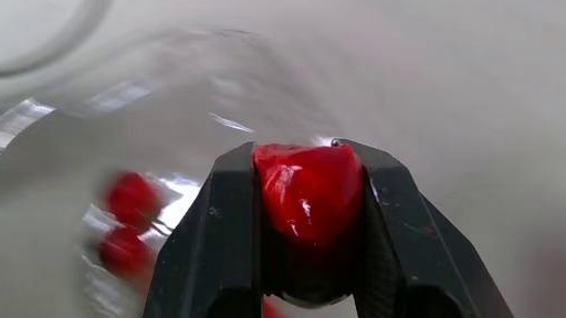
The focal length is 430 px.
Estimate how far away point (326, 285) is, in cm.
7.1
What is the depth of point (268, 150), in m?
0.082
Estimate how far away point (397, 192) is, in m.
0.069
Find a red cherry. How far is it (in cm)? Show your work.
Position in the image: (132, 201)
Edges: (112, 187), (155, 216)
Size in the image = √((155 − 112)² + (216 − 187)²) = 52 px
Physical size ≈ 2.9 cm
Distance from the camera = focal length × physical size / size in the image = 430 × 2.9 / 52 = 24.0 cm
